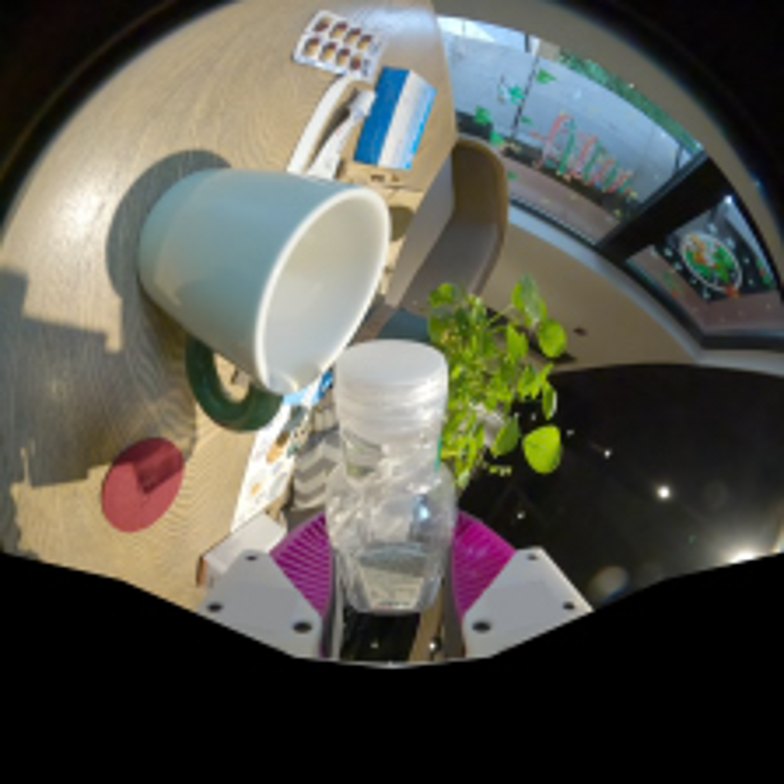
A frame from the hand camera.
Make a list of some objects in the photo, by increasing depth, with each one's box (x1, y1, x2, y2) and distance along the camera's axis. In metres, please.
- light blue mug: [136, 168, 388, 430], 0.071 m
- brown chair: [378, 136, 508, 336], 1.244 m

